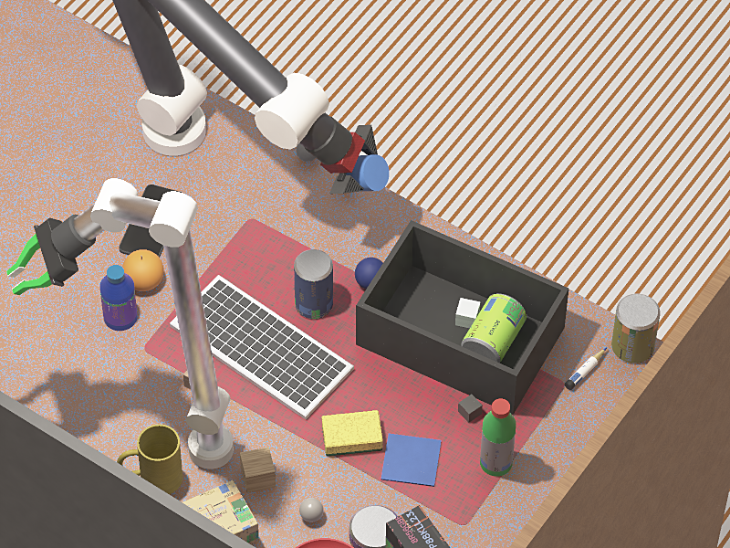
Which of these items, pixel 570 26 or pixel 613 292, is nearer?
pixel 613 292

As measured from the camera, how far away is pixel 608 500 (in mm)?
4351

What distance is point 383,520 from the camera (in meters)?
4.667

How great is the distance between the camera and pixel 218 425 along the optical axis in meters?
4.650

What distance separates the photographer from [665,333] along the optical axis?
579.2cm

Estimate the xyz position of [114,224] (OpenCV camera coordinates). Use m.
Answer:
(-0.385, -0.077, 4.411)

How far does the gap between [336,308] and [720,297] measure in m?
0.850

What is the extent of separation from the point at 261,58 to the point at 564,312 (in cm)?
67.3

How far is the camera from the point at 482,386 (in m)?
4.805

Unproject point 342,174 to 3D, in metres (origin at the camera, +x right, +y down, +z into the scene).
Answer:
(-0.038, -0.167, 4.843)

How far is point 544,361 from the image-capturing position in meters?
4.883

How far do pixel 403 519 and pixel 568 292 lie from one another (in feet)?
1.799

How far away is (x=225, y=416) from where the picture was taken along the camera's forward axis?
15.813ft

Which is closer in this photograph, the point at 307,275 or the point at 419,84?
the point at 307,275

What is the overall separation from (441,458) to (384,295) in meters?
0.317

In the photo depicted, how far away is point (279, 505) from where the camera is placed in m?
4.722

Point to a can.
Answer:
(495, 327)

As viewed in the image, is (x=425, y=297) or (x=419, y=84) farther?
(x=419, y=84)

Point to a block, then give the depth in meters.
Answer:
[470, 408], 4.797 meters
